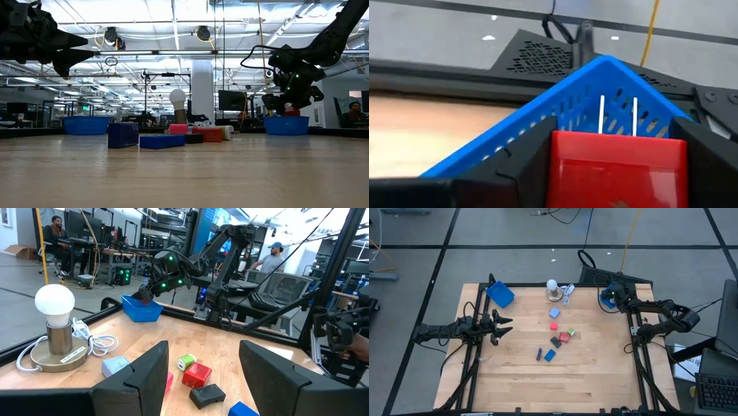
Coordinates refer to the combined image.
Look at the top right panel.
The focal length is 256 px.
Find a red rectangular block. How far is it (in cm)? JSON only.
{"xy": [618, 175], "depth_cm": 7.7}
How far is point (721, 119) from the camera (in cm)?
18.5
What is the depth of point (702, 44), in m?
1.581
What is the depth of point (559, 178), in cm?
7.7
